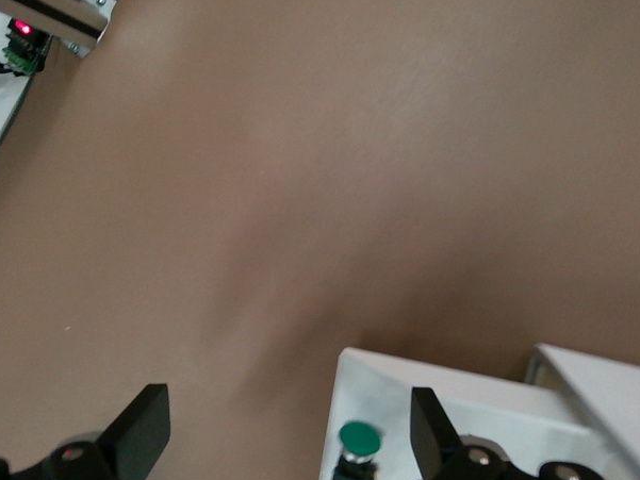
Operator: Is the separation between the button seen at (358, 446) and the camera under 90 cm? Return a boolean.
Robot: true
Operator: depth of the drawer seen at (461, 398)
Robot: ~30.3 cm
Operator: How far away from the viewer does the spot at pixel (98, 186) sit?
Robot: ~48.0 cm
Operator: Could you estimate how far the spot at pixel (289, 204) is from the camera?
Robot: ~44.1 cm
